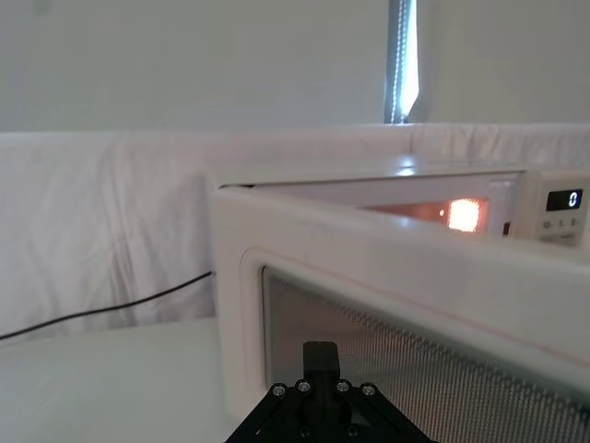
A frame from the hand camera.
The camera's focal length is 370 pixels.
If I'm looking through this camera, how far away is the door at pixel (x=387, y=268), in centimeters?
About 19.7 centimeters

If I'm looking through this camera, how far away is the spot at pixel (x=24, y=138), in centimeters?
About 54.3 centimeters

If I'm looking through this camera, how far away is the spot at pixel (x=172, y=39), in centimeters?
About 76.2 centimeters

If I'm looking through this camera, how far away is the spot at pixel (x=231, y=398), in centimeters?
About 35.7 centimeters

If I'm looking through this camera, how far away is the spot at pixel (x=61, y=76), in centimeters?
About 72.0 centimeters

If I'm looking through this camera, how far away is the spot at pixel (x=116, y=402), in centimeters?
About 41.9 centimeters

